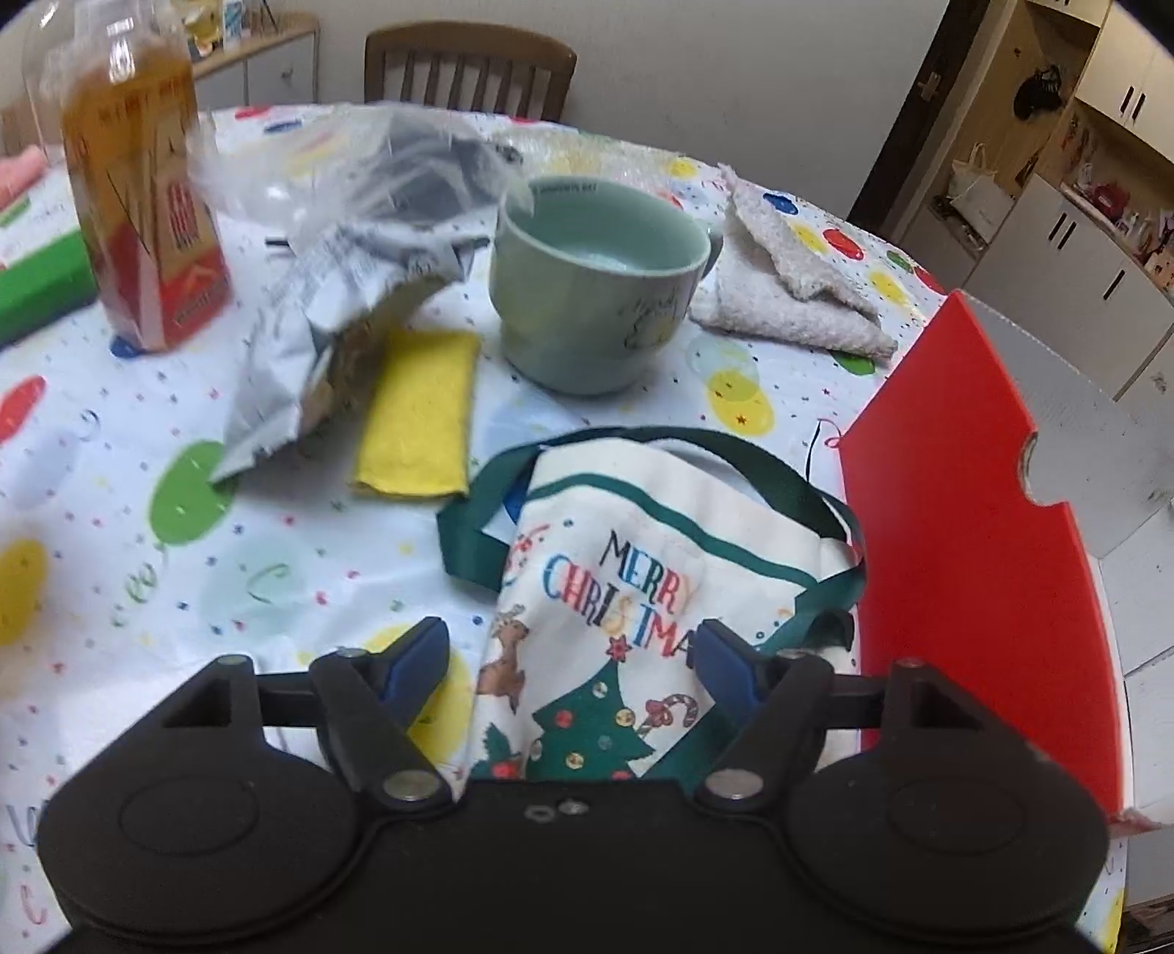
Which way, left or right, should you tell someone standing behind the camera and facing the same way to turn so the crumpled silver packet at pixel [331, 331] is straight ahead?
Left
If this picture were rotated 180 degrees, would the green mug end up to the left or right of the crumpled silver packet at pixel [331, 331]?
Left
